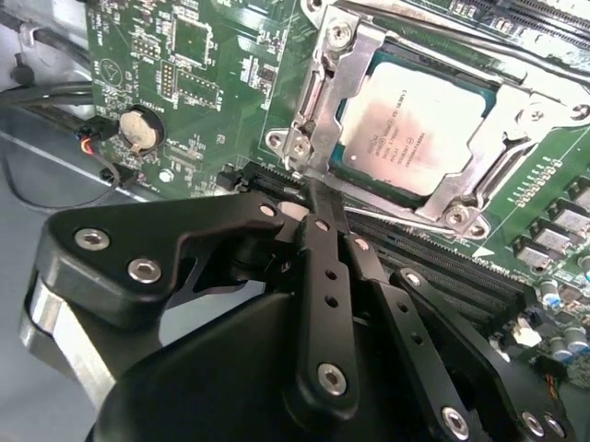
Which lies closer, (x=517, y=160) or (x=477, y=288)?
(x=517, y=160)

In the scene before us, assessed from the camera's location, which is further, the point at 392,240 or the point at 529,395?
the point at 392,240

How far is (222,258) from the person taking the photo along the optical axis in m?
0.111

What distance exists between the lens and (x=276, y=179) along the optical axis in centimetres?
16.9

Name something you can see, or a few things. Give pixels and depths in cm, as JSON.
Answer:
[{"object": "cpu", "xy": [416, 116], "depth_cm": 12.8}, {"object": "green motherboard", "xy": [198, 70], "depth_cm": 15.5}]

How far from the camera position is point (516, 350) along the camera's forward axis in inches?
6.47

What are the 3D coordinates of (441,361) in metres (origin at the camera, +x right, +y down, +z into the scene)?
(0.034, 0.033, 0.083)

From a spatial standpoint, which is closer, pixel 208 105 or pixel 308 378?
pixel 308 378

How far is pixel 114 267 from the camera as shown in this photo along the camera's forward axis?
71 millimetres

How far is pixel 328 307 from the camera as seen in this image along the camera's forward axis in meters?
0.084

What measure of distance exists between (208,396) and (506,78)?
12.6 centimetres

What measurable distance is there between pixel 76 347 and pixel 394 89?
11.7cm

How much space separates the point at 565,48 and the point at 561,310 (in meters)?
0.116

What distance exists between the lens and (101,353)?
0.064 m

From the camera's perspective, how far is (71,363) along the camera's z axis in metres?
0.070

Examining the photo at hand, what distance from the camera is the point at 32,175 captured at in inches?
7.70

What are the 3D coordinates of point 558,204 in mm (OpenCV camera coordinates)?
(99, -5, 136)

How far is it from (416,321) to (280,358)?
0.040 meters
